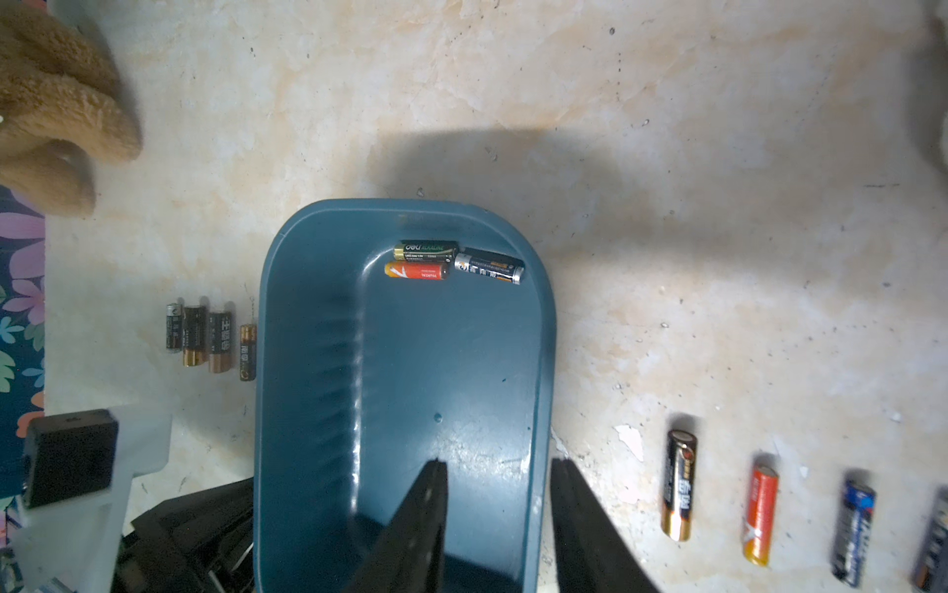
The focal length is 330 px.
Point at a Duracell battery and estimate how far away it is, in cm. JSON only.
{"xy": [195, 314], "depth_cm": 29.0}
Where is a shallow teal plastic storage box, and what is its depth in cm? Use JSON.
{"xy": [406, 371], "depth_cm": 22.6}
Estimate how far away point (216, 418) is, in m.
0.300
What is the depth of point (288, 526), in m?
0.199
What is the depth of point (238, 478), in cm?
29.4
